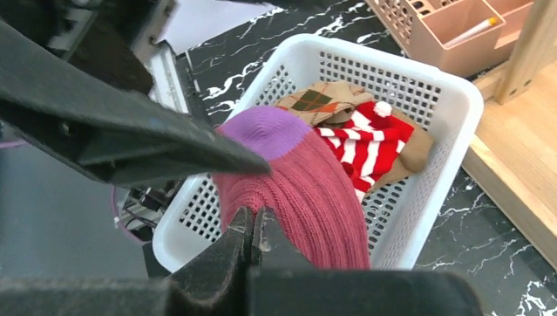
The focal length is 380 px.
**From the viewpoint of this shot, is pixel (123, 34) under 30 centimetres away? Yes or no?**
Yes.

**ok so pixel (349, 73) and pixel (191, 59), which one is further away from the camera in this shot**
pixel (191, 59)

**the depth at pixel (16, 222), in centimetres? Leave out the unit.**
60.8

**Is it pixel (399, 25) or pixel (366, 199) that's farther from the camera?**
pixel (399, 25)

**What's the depth of pixel (19, 36) in this frame, in centimetres? Leave out the unit.**
11.2

**Distance of pixel (366, 199) relative to pixel (191, 59), in centimetres? Leave out the unit.**
40.4

**Kindly provide the distance between pixel (16, 222) and pixel (399, 25). Answer in centimetres. Leave out the unit.**
68.6

